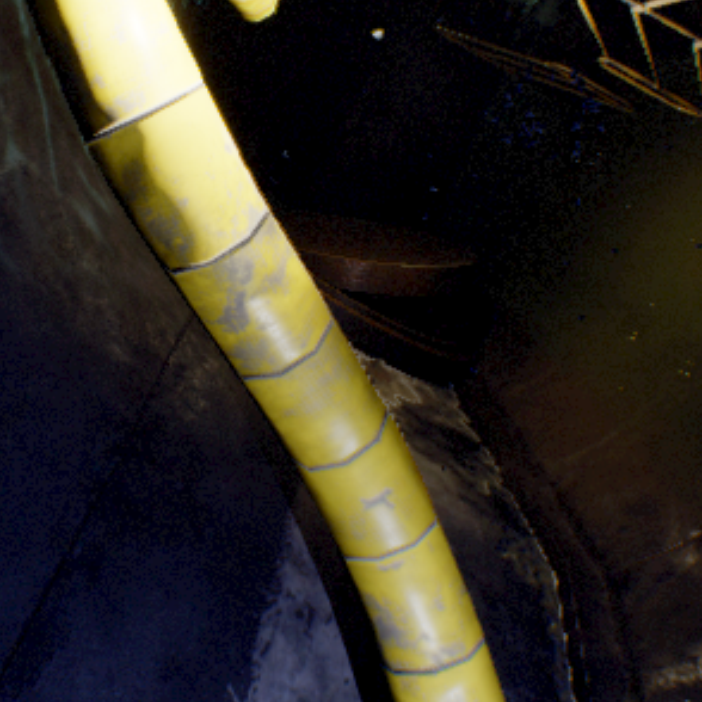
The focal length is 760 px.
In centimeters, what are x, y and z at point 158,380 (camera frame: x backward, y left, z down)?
(-394, 101, 15)

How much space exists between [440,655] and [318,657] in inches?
28.8

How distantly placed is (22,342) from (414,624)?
1922mm

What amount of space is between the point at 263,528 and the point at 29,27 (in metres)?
2.69

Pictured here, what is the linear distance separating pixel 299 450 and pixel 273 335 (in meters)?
0.54

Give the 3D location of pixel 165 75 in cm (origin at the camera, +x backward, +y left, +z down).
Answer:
(-213, 55, -82)

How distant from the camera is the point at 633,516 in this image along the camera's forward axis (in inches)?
207

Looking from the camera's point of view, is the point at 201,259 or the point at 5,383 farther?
the point at 5,383

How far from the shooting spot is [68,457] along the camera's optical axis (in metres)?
3.32

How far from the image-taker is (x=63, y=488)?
327 centimetres

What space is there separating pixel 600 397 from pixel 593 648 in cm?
231

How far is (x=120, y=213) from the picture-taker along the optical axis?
441 centimetres

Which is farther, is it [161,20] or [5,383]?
[5,383]

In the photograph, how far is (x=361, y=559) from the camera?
317 cm

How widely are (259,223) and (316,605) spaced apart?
6.75ft

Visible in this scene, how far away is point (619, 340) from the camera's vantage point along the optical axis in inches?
264

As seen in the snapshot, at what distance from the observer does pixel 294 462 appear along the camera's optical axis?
3.08 m

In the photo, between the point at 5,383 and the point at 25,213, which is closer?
the point at 5,383

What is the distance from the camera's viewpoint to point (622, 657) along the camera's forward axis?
4.60m

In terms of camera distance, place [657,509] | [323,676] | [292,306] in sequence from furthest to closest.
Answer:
[657,509] → [323,676] → [292,306]

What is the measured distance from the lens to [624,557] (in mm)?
5006

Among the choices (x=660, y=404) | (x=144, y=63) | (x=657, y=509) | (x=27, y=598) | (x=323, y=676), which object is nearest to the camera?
(x=144, y=63)

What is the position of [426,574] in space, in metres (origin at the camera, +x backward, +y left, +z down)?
(-3.16, -0.24, 0.80)
